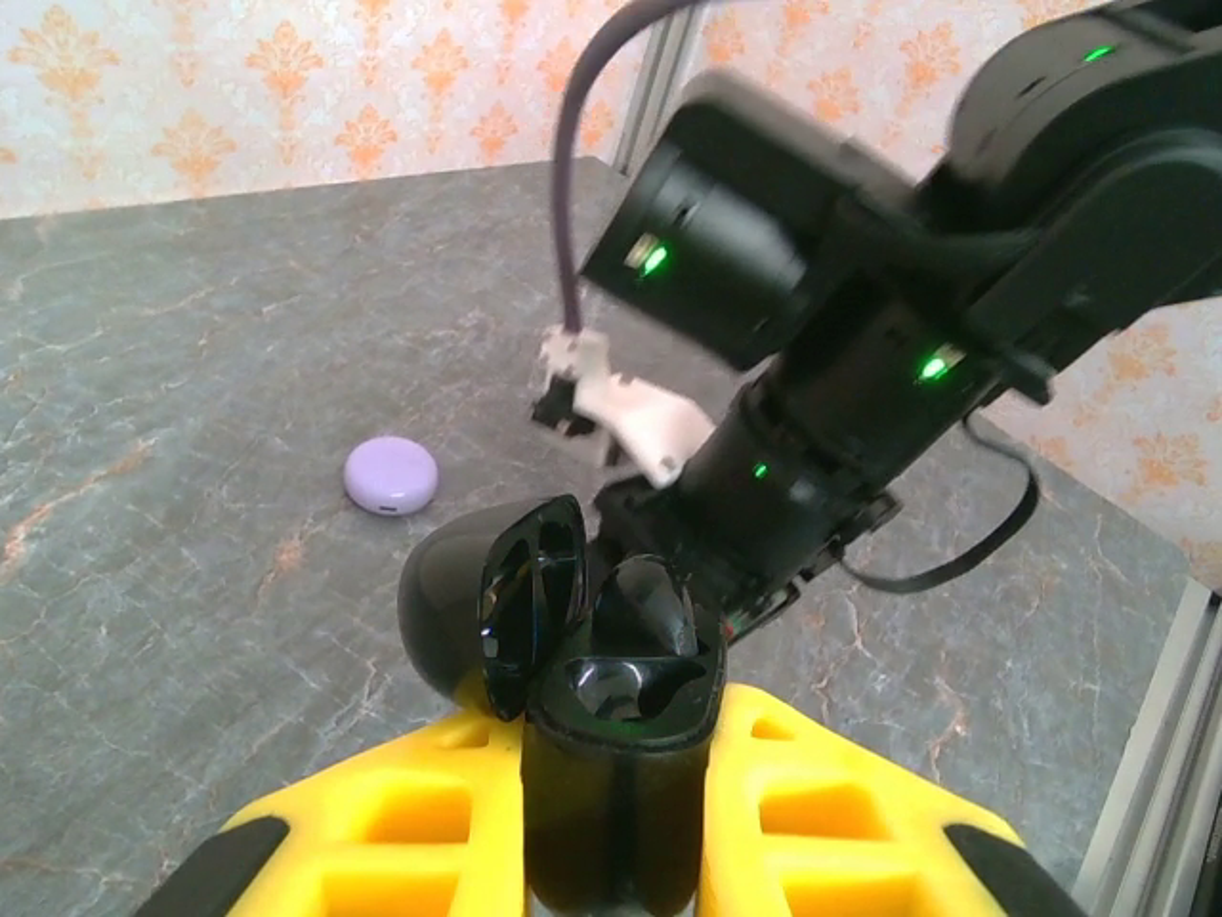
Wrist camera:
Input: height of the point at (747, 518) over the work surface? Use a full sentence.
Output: Relative to the work surface, the height of the point at (747, 518) is 149 mm.
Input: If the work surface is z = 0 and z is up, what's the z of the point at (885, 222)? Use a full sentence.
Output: Measured up from the work surface, the point at (885, 222) is at 250 mm.
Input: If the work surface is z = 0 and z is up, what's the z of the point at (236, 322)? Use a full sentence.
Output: Relative to the work surface, the height of the point at (236, 322) is 0 mm.
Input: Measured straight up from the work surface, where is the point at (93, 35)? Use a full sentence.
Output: Measured up from the work surface, the point at (93, 35) is at 110 mm.
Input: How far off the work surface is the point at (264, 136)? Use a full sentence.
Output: Measured up from the work surface, the point at (264, 136) is at 41 mm.
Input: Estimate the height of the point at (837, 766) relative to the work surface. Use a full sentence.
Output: Relative to the work surface, the height of the point at (837, 766) is 251 mm.
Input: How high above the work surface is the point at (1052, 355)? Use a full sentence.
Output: Relative to the work surface, the height of the point at (1052, 355) is 238 mm.
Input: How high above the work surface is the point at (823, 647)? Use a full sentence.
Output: Relative to the work surface, the height of the point at (823, 647) is 0 mm.
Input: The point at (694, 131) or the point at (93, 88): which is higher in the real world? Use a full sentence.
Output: The one that's higher is the point at (694, 131).
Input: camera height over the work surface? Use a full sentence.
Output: The lens's height over the work surface is 311 mm.
